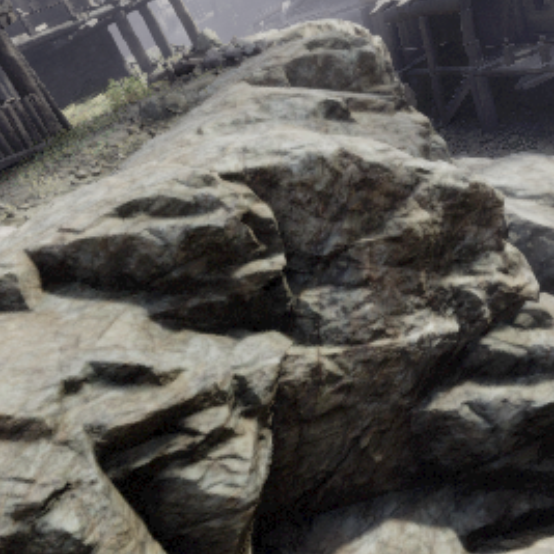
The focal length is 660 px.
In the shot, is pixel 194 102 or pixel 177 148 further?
pixel 194 102

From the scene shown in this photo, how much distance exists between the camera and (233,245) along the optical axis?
24.7 ft

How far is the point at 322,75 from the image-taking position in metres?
15.3

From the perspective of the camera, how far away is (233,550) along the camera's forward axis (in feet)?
20.0

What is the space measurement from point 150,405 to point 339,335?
8.52 feet

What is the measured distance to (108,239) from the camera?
7.18m

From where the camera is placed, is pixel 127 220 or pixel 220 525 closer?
pixel 220 525

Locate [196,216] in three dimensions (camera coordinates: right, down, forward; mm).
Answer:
(-875, -654, 7446)

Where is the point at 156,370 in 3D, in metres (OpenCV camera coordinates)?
(-1.09, 0.86, 6.13)

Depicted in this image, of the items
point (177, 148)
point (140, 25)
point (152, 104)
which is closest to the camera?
point (177, 148)

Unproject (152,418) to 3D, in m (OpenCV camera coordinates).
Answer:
(-1.09, 1.26, 5.91)

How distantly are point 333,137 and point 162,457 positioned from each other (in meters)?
4.62

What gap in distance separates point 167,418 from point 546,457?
5394 millimetres

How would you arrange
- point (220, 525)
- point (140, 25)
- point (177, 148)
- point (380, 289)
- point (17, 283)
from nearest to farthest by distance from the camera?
point (220, 525) → point (17, 283) → point (380, 289) → point (177, 148) → point (140, 25)

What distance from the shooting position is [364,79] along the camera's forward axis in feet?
52.5

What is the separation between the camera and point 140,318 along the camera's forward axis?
695cm

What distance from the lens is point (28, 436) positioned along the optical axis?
17.7ft

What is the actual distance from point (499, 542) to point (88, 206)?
21.3 ft

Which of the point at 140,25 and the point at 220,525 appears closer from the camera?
the point at 220,525

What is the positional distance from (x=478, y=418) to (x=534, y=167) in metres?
8.87

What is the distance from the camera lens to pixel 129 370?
607cm

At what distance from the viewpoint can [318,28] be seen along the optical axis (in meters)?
19.6

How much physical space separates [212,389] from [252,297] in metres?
1.50
